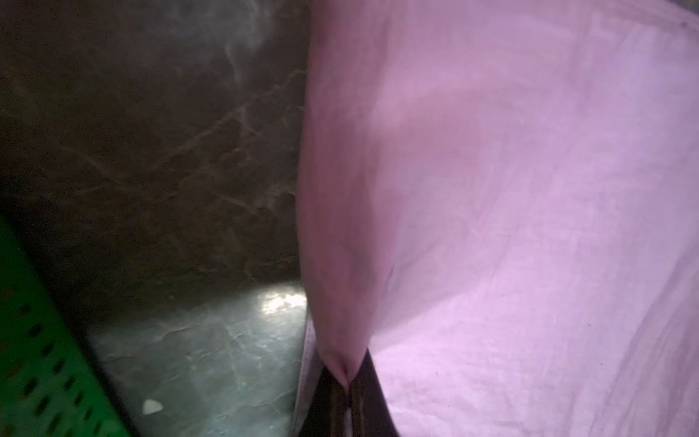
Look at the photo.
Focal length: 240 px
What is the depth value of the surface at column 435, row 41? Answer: Around 3 inches
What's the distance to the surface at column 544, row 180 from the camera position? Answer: Around 4 inches
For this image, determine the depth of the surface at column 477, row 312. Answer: Around 4 inches
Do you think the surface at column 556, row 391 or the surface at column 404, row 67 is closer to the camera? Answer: The surface at column 404, row 67
